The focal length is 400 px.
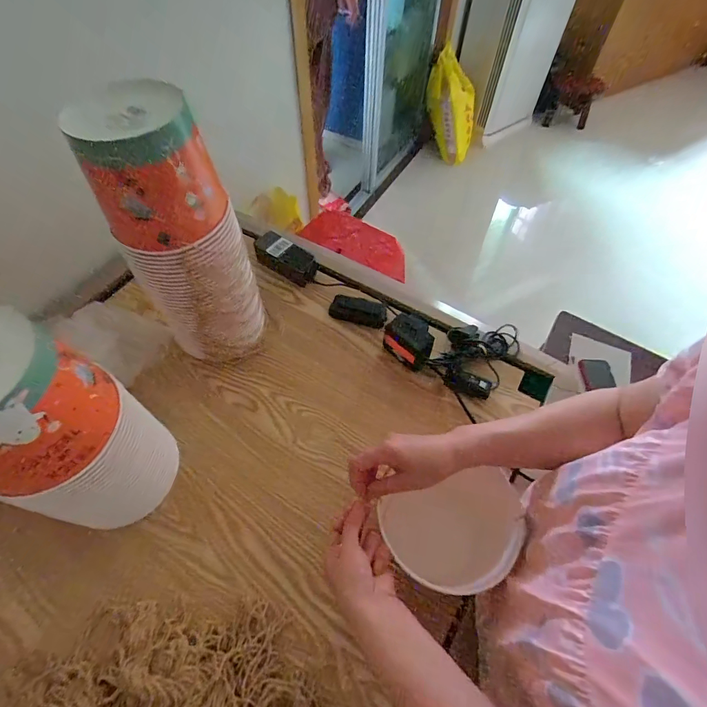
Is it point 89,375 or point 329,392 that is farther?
point 329,392

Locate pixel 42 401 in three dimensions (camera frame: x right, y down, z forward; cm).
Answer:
(-28.0, 4.3, 35.6)

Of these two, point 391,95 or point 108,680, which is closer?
point 108,680

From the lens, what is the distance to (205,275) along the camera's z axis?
54.5 centimetres

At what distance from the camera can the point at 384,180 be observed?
2.51 metres

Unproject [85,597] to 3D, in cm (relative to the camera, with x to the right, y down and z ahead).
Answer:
(-35.1, 31.8, 52.3)

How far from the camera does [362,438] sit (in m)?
0.64

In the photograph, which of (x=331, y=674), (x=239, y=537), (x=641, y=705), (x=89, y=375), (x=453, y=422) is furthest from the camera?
(x=453, y=422)

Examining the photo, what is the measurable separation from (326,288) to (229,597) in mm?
530

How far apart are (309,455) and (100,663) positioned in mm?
341

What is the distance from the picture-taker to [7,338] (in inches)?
14.50

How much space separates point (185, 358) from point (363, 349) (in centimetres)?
32.0

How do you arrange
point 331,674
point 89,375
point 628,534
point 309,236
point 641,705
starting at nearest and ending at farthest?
point 641,705, point 628,534, point 89,375, point 331,674, point 309,236

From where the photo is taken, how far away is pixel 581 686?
25.6cm

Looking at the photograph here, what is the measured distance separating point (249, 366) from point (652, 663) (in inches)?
24.14

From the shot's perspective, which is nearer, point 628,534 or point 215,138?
point 628,534

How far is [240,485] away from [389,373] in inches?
11.90

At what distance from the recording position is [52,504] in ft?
1.68

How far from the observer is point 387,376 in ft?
2.30

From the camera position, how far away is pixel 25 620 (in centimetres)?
50.7

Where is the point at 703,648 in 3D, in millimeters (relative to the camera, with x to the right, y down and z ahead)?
(179, 151, 209)

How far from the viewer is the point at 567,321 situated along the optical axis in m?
1.22

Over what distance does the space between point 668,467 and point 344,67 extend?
182.3cm
